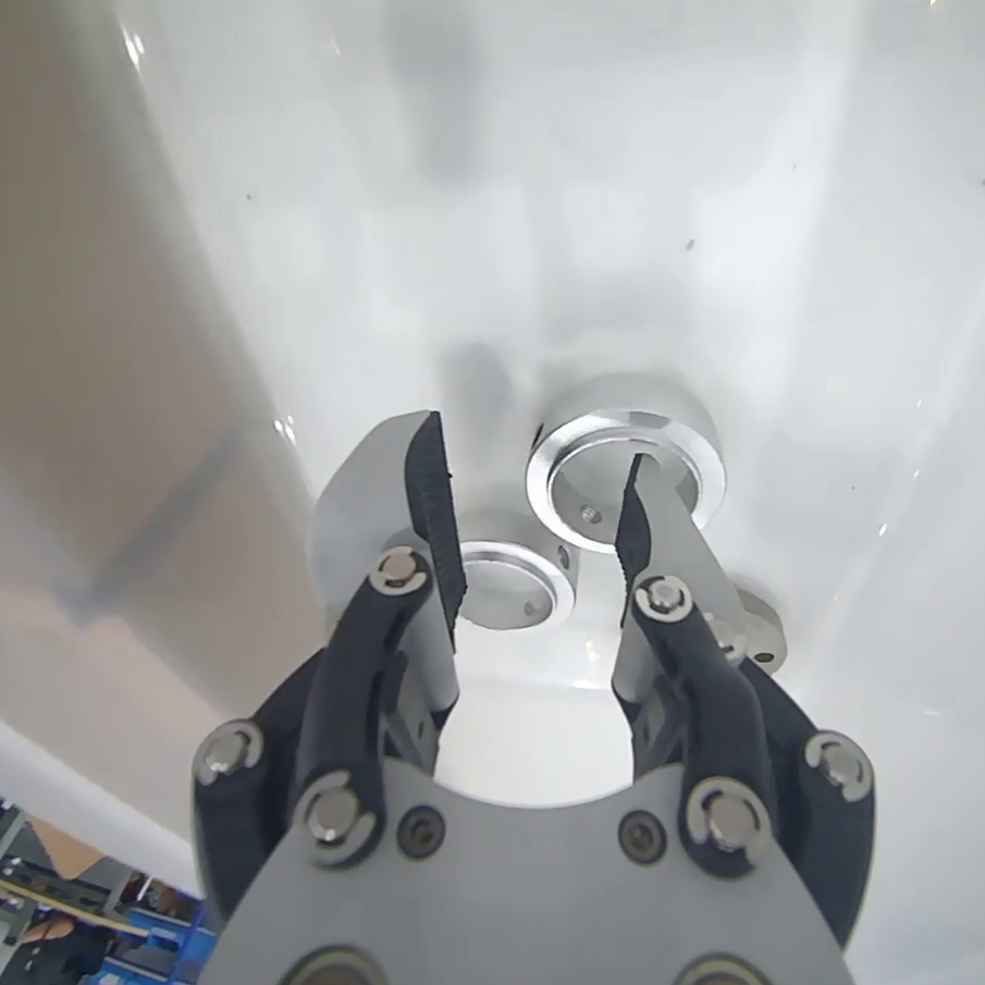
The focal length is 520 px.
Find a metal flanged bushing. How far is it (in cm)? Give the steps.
Position in the image: (593, 433)
Endpoints: (526, 486), (715, 433)
Size in pixels = √((715 − 526)² + (486 − 433)²) = 196 px
Physical size ≈ 4.7 cm
Depth = focal length × physical size / size in pixels = 520 × 4.7 / 196 = 12.5 cm
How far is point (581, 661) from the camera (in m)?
0.21
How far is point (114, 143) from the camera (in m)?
0.10
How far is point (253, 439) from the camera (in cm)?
14.2
